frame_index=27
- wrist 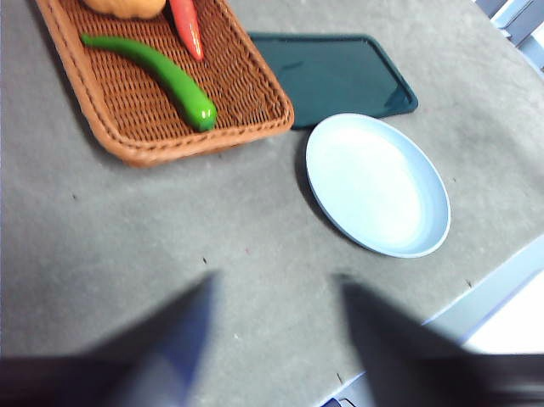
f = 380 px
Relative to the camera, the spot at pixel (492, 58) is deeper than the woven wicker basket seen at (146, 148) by 0.513 metres.
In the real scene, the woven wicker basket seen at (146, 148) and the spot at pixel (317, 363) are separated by 0.234 metres, point to point.
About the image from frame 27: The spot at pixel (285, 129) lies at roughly 0.388 metres from the camera.
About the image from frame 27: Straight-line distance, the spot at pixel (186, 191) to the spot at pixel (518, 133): 0.626 metres.
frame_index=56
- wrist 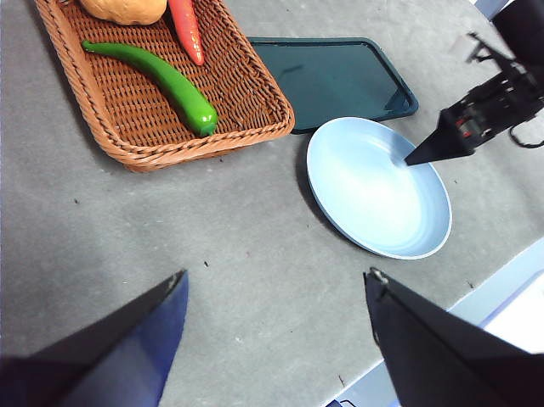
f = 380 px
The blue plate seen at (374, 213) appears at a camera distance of 0.462 metres.
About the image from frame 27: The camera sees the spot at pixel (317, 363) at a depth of 0.341 metres.
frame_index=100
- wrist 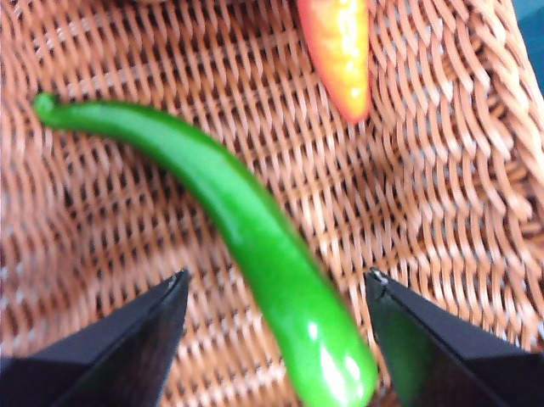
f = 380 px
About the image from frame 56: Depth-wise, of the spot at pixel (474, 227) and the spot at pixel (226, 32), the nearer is the spot at pixel (226, 32).
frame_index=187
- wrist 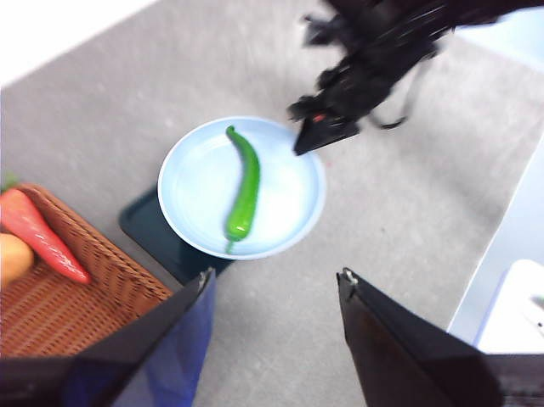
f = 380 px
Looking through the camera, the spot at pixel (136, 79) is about 0.681 metres away.
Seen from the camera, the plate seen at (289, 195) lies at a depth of 0.461 metres.
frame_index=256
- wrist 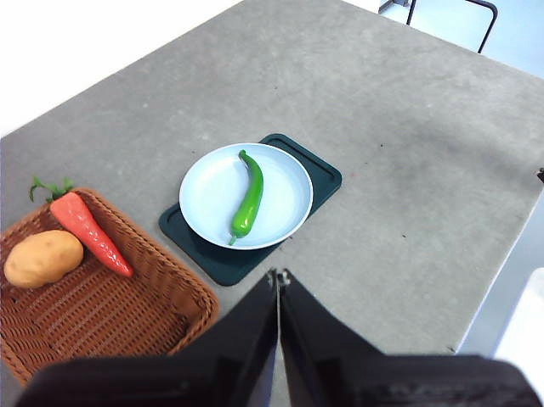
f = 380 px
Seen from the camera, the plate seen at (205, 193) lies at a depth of 0.607 metres.
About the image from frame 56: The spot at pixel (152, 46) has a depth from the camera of 0.441 metres.
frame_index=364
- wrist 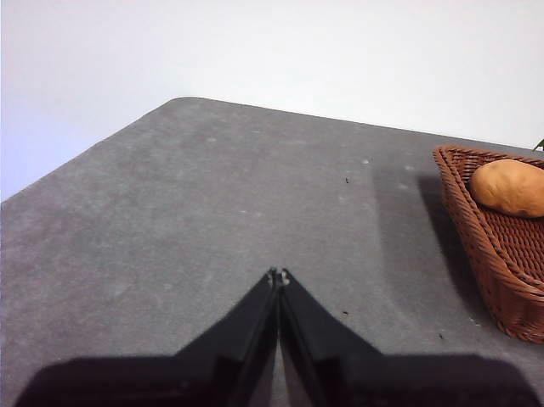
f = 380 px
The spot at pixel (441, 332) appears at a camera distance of 0.294 metres.
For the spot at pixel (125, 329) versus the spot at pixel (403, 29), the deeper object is the spot at pixel (403, 29).
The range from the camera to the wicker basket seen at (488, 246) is 0.294 metres.
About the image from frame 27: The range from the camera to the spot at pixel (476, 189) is 0.568 metres.
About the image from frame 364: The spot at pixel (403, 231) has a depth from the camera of 0.413 metres.
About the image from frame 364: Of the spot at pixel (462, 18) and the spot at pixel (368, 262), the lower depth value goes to the spot at pixel (368, 262).
